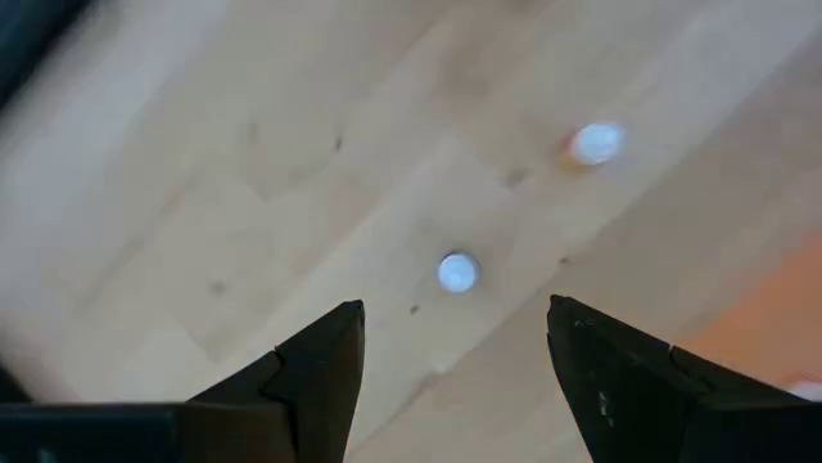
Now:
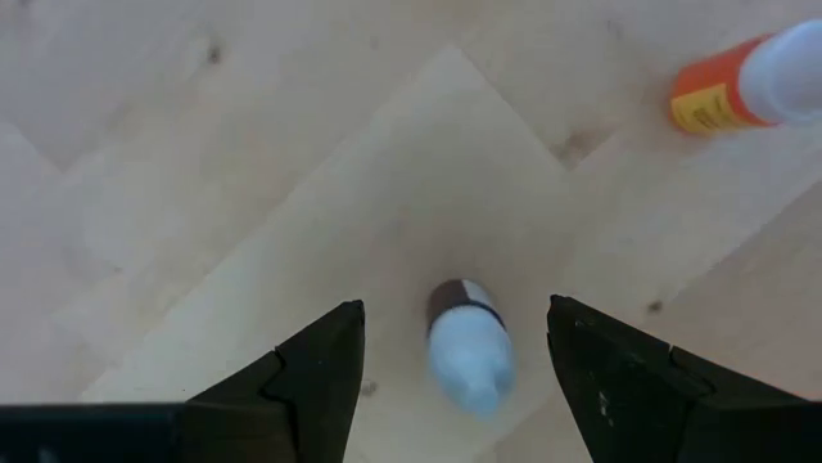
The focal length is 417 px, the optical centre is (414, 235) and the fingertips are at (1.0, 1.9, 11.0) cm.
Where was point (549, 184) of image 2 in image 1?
[501, 198]
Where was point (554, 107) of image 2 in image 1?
[501, 160]
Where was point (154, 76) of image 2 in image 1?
[310, 159]
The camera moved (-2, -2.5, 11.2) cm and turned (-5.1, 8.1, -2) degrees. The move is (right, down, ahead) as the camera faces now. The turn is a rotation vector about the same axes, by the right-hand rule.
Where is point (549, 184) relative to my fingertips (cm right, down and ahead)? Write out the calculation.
In image 1: (501, 198)
Lens distortion: small
Without the rotation = (501, 198) rotated by (5.1, -8.1, 2) degrees = (443, 163)
Disparity in x = 443 - 549 = -106 px
Pixels from centre = 443 - 414 = 29 px
Depth = (focal length × move right - pixels from centre × move ahead) / disparity = (417 × (-2) - 29 × 11.2) / (-106) = (-834 - 324.8) / (-106) = -1158.8 / (-106) = 10.9 cm
Right of the camera = (x - centre x) × depth / focal length = (549 - 414) × 10.9 / 417 = 3.5 cm
Down from the camera = (y - centre y) × depth / focal length = (184 - 235) × 10.9 / 417 = -1.3 cm
Offset = (right, down, depth) - fingertips = (3.5, -1.3, 10.9) - (1.0, 1.9, 11.0) = (2.5, -3.2, -0.1) cm
Is that point where the fingertips would close? no
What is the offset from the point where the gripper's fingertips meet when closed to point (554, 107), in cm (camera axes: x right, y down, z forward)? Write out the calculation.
In image 1: (501, 160)
Lens distortion: small
Without the rotation = (501, 160) rotated by (5.1, -8.1, 2) degrees = (445, 125)
Disparity in x = 445 - 554 = -109 px
Pixels from centre = 445 - 414 = 31 px
Depth = (focal length × move right - pixels from centre × move ahead) / disparity = (417 × (-2) - 31 × 11.2) / (-109) = (-834 - 347.2) / (-109) = -1181.2 / (-109) = 10.8 cm
Right of the camera = (x - centre x) × depth / focal length = (554 - 414) × 10.8 / 417 = 3.6 cm
Down from the camera = (y - centre y) × depth / focal length = (107 - 235) × 10.8 / 417 = -3.3 cm
Offset = (right, down, depth) - fingertips = (3.6, -3.3, 10.8) - (1.0, 1.9, 11.0) = (2.6, -5.2, -0.2) cm
Is that point where the fingertips would close? no
